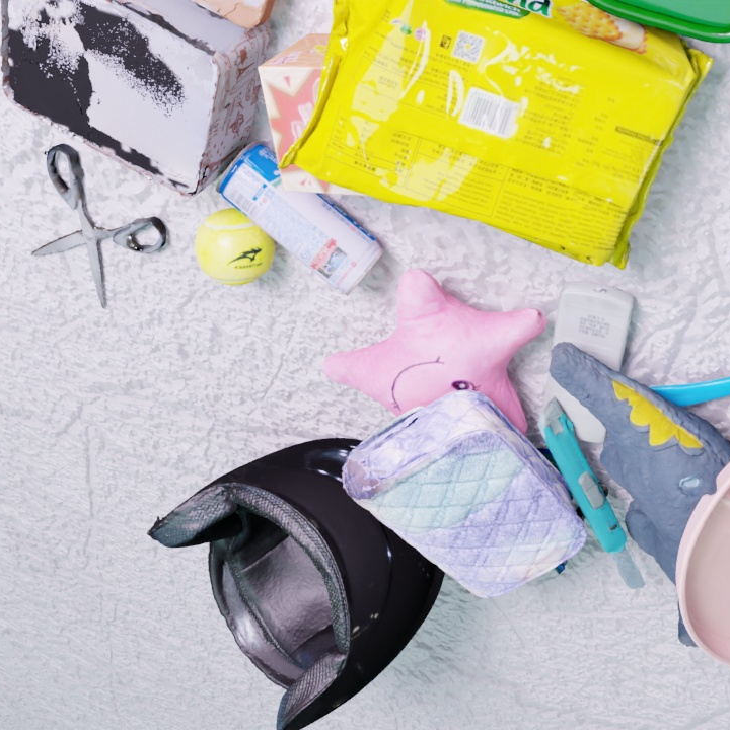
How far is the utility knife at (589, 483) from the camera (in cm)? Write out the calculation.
Edge pixels: (545, 405), (633, 588)
Actual span across the view: about 17.3 cm
Span in the image = sqrt((633 - 545)^2 + (588 - 405)^2) = 203 px
Focal length: about 930 px
Distance = focal length * actual span / span in the image = 930 * 17.3 / 203 = 79.3 cm
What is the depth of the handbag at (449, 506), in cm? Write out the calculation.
Edge pixels: (398, 416), (549, 572)
Actual span across the view: about 18.2 cm
Span in the image = sqrt((549 - 398)^2 + (572 - 416)^2) = 217 px
Distance = focal length * actual span / span in the image = 930 * 18.2 / 217 = 78.0 cm
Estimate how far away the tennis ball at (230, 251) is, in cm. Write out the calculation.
Edge pixels: (202, 223), (261, 276)
Actual span across the view: about 6.7 cm
Span in the image = sqrt((261 - 202)^2 + (276 - 223)^2) = 79 px
Distance = focal length * actual span / span in the image = 930 * 6.7 / 79 = 78.9 cm
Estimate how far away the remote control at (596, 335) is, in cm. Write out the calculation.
Edge pixels: (608, 286), (579, 439)
Actual span across the view: about 12.7 cm
Span in the image = sqrt((608 - 579)^2 + (439 - 286)^2) = 156 px
Distance = focal length * actual span / span in the image = 930 * 12.7 / 156 = 75.7 cm
